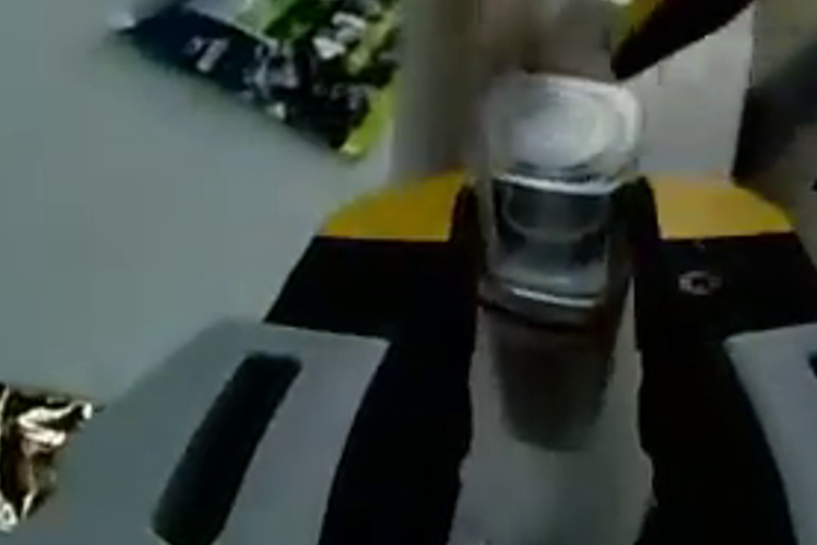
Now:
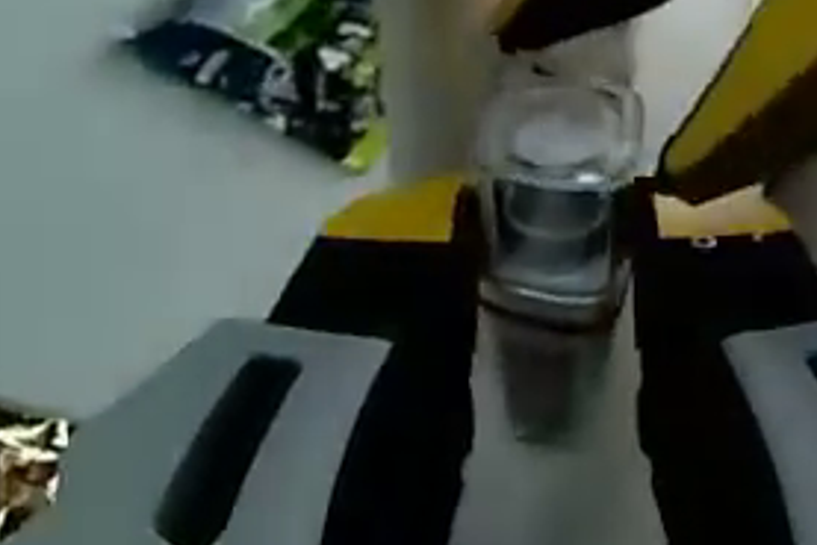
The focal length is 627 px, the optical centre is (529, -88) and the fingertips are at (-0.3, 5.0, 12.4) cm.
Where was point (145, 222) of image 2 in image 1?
[153, 210]
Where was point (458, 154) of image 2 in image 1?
[458, 153]
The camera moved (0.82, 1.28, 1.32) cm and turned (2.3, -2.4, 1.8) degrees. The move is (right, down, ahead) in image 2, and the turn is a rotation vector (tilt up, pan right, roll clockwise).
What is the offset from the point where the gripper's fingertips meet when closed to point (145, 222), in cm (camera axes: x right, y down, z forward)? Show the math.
Match in image 1: (153, 210)
Lens distortion: too large to triangulate
Depth ≈ 18.1 cm
Right of the camera ≈ -14.4 cm
Down from the camera ≈ 11.6 cm
Offset = (right, down, depth) − fingertips = (-14.4, 11.6, 18.1) − (-0.3, 5.0, 12.4) = (-14.1, 6.6, 5.7) cm
Would the fingertips close on that exact spot? no
